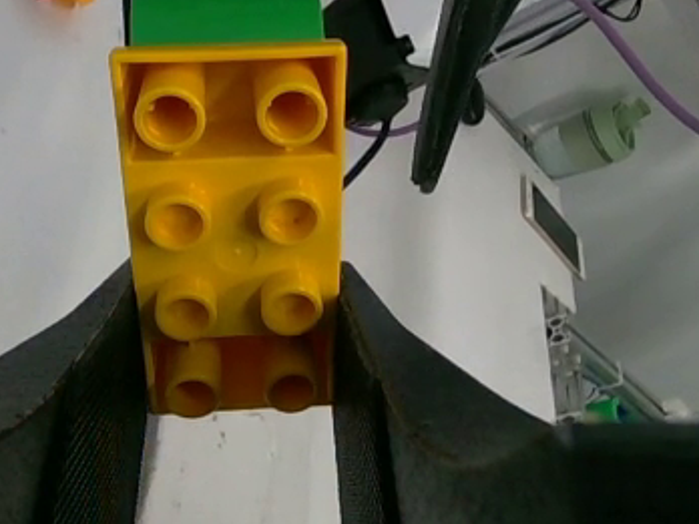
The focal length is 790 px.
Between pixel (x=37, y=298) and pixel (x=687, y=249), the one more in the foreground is pixel (x=37, y=298).
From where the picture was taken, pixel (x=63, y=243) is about forty-four centimetres away.
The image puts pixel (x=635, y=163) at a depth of one hundred twenty-three centimetres.
